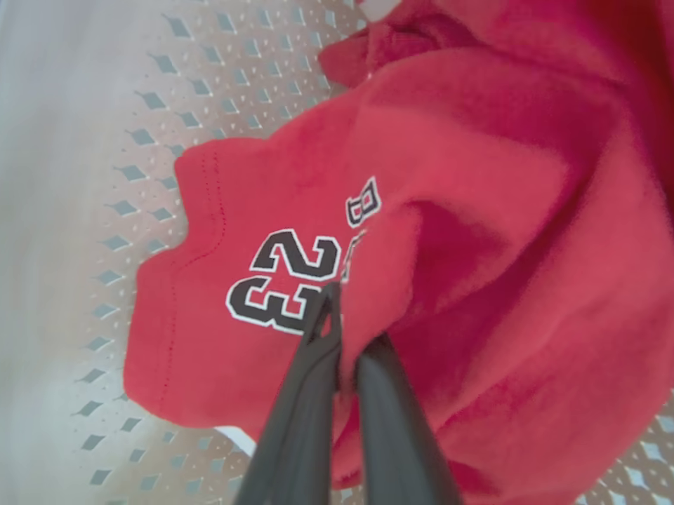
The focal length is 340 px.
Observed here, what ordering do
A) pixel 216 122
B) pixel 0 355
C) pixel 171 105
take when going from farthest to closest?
pixel 216 122 → pixel 171 105 → pixel 0 355

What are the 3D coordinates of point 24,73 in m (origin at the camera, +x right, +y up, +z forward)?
(-0.086, 0.050, 0.094)

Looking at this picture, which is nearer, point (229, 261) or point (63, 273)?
point (63, 273)

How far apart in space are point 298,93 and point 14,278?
0.15m

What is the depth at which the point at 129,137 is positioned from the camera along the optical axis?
12.6 cm

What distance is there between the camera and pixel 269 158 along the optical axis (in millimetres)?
151

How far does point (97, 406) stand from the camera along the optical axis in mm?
139

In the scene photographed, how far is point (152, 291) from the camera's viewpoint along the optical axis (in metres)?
0.14

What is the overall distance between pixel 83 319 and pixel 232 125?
0.10 metres

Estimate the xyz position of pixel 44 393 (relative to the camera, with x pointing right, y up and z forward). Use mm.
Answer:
(-106, -51, 121)

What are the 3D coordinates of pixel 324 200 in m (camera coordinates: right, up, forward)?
(-0.005, 0.021, 0.140)

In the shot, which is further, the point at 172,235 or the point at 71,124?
the point at 172,235

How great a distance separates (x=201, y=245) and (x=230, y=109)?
64 mm

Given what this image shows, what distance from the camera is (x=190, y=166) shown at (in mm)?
145

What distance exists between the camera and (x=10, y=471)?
110mm

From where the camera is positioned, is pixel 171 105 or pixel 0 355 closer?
pixel 0 355

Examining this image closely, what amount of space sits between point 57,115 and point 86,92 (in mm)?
12

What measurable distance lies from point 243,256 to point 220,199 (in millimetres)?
29

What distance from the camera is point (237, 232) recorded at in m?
0.15

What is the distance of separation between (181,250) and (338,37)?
0.13 meters

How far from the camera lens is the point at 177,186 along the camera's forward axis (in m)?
0.15

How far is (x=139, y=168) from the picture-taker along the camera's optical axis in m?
0.13

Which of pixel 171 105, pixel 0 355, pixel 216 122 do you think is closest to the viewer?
pixel 0 355
